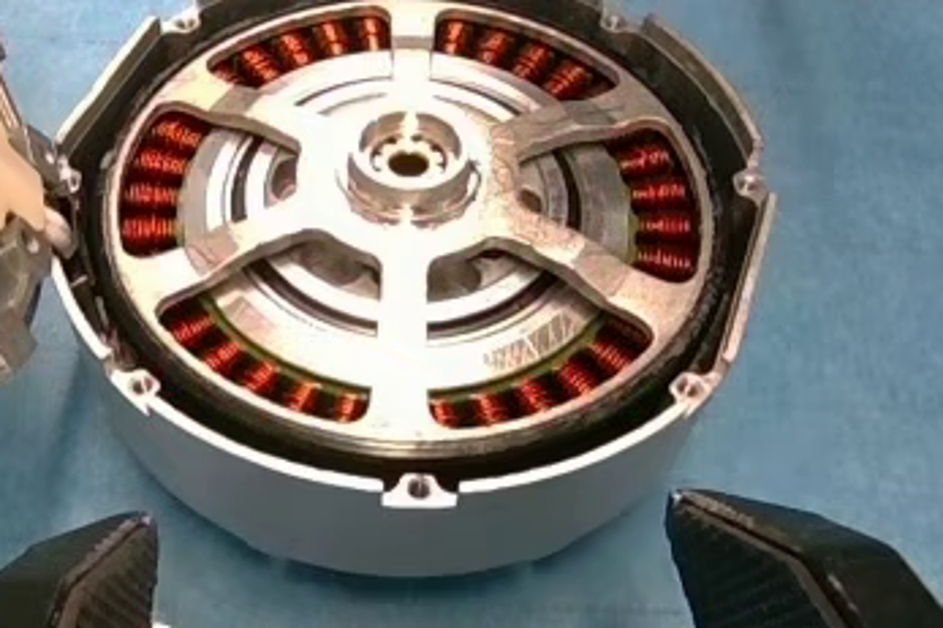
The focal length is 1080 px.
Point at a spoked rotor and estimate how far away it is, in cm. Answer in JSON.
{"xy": [408, 251], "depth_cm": 12.7}
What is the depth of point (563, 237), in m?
0.128
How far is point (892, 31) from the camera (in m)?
0.195
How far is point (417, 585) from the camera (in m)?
0.139
